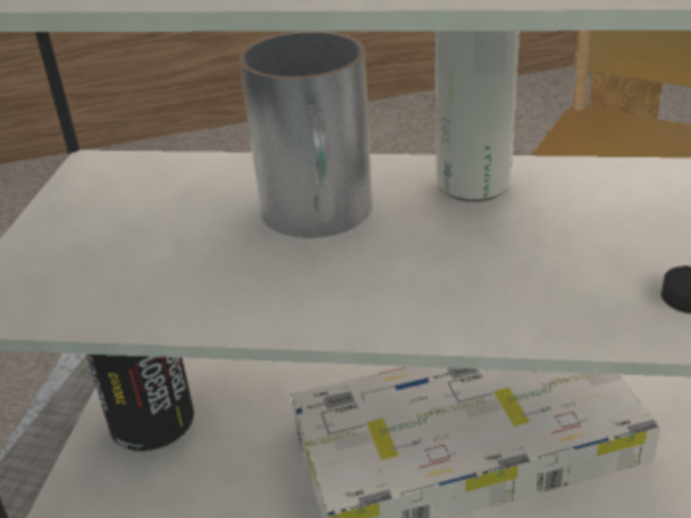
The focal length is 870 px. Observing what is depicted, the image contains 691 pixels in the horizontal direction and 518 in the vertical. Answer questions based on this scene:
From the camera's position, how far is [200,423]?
706 millimetres

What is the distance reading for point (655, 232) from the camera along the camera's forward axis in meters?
0.551

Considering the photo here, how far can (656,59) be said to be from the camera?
194.0 centimetres

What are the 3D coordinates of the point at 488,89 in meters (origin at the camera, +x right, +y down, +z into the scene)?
(0.091, -0.107, 0.543)

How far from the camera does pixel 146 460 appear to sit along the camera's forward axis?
2.223ft

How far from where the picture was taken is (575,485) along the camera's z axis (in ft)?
2.060

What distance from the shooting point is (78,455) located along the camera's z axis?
68.7cm

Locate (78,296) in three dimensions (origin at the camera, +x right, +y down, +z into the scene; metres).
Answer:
(-0.162, 0.023, 0.534)

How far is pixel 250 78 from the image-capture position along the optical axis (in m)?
0.523

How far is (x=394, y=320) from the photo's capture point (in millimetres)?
496

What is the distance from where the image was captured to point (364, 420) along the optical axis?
644 millimetres
